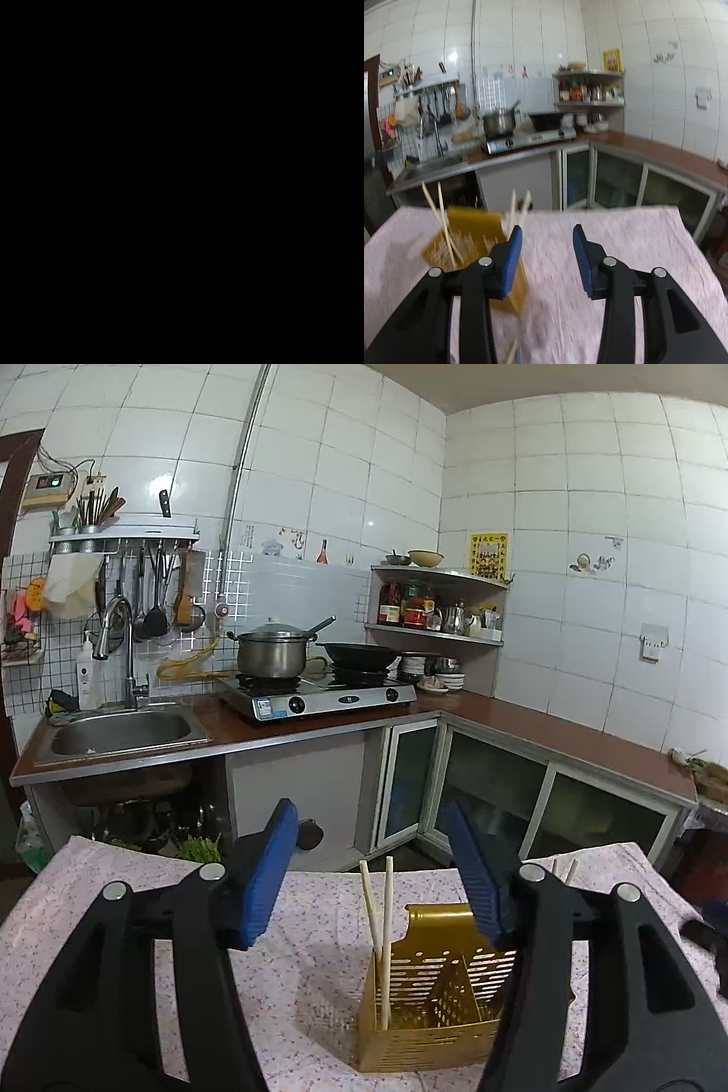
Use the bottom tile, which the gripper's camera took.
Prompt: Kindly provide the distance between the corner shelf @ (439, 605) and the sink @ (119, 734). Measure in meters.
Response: about 1.73 metres

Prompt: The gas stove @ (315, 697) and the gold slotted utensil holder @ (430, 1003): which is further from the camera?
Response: the gas stove

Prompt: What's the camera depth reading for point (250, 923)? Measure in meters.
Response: about 0.07 metres

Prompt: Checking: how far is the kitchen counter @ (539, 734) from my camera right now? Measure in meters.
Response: about 1.27 metres

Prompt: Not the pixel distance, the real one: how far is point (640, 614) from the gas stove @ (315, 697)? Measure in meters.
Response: about 1.52 metres

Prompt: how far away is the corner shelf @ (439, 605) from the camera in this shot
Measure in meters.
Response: about 1.90 metres

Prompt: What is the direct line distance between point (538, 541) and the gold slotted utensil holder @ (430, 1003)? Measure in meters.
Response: about 1.99 metres

